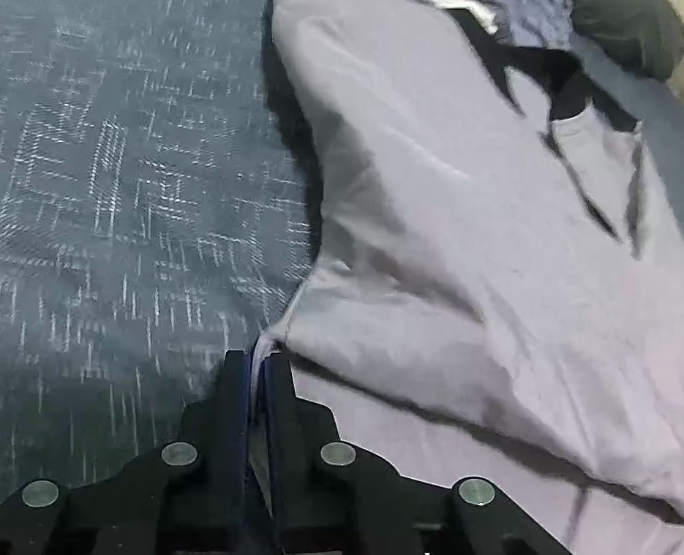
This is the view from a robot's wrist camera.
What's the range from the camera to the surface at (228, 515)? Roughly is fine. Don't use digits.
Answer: Seven centimetres
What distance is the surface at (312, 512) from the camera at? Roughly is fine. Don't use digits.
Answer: Seven centimetres
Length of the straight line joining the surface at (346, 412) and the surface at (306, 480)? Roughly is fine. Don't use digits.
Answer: Six centimetres
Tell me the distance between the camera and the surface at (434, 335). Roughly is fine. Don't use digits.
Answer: Thirteen centimetres
